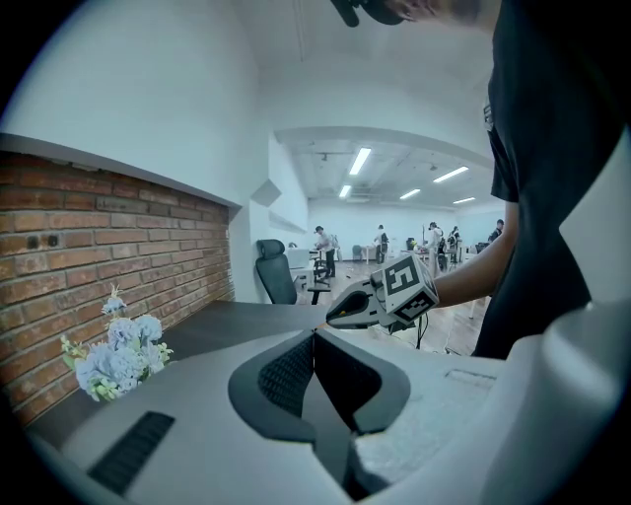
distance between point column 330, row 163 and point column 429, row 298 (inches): 150
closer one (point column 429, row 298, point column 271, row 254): point column 429, row 298
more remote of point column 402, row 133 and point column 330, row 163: point column 330, row 163
